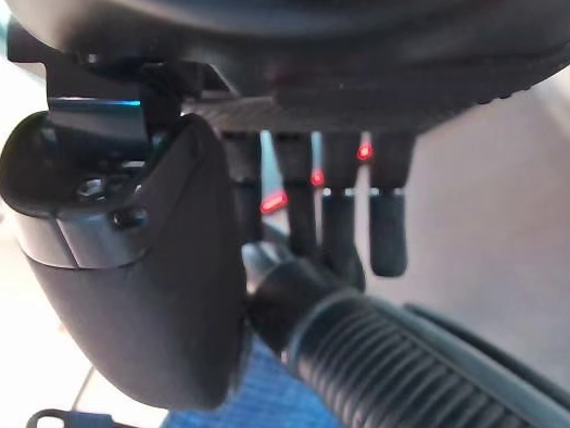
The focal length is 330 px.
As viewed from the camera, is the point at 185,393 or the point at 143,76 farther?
the point at 185,393

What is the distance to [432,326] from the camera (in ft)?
0.215

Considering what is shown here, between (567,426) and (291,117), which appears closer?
(567,426)

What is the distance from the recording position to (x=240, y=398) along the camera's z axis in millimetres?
128

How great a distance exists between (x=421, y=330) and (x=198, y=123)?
6.1 cm

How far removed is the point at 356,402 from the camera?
6.2 centimetres

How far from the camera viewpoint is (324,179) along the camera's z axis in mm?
126

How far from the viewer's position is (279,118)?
7.9 centimetres

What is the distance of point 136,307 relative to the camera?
6.6 centimetres

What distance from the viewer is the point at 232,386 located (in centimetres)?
8.8

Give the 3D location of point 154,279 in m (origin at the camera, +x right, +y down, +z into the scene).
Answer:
(-0.025, 0.013, 0.064)

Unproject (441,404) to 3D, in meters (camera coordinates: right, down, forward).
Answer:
(0.026, 0.032, 0.052)

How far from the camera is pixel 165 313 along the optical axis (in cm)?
6.8

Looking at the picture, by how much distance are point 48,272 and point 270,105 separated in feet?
0.178

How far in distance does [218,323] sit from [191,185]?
0.035m

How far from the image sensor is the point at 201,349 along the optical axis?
7.6 centimetres

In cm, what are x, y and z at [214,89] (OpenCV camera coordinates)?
(-1.4, -2.4, 6.7)

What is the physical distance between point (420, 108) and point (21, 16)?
0.067 meters

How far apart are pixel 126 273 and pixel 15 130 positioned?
0.112 ft
